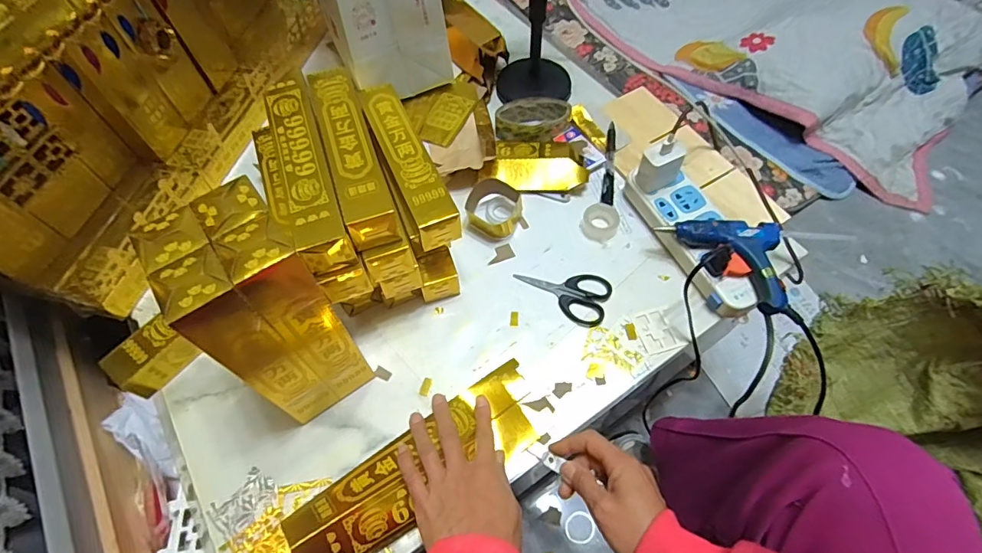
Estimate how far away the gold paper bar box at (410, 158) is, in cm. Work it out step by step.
Edge pixels: (379, 86), (447, 246)
True span parallel to the image plane ≈ 18.7 cm
Apparent span = √((447 − 379)² + (246 − 86)²) = 174 px
Focal length ≈ 480 px
Depth = focal length × true span / apparent span = 480 × 18.7 / 174 = 51.6 cm
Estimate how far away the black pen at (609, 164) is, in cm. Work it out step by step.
Edge pixels: (611, 121), (606, 205)
True span parallel to the image plane ≈ 11.2 cm
Apparent span = √((611 − 606)² + (205 − 121)²) = 84 px
Depth = focal length × true span / apparent span = 480 × 11.2 / 84 = 64.0 cm
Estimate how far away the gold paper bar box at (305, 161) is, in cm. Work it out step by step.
Edge pixels: (275, 82), (331, 271)
True span parallel to the image plane ≈ 19.1 cm
Apparent span = √((331 − 275)² + (271 − 82)²) = 197 px
Depth = focal length × true span / apparent span = 480 × 19.1 / 197 = 46.5 cm
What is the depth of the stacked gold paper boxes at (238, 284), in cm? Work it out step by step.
Edge pixels: (179, 207), (317, 416)
True span parallel to the image plane ≈ 21.7 cm
Apparent span = √((317 − 179)² + (416 − 207)²) = 250 px
Depth = focal length × true span / apparent span = 480 × 21.7 / 250 = 41.7 cm
